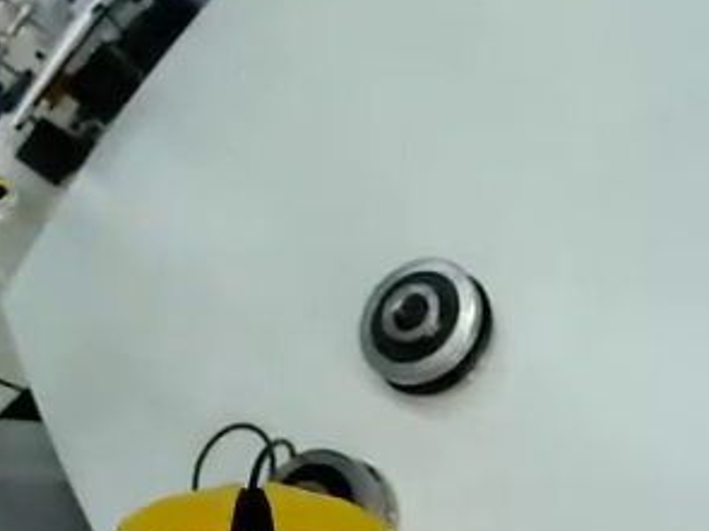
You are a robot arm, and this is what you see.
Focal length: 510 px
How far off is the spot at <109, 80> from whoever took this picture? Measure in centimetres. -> 313 centimetres.
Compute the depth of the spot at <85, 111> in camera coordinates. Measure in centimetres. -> 322 centimetres.
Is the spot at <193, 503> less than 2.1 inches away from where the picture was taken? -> Nope.
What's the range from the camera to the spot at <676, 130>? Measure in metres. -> 0.15 metres.
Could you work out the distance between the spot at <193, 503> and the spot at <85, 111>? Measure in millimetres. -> 3855 millimetres.
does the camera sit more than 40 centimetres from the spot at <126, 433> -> Nope.
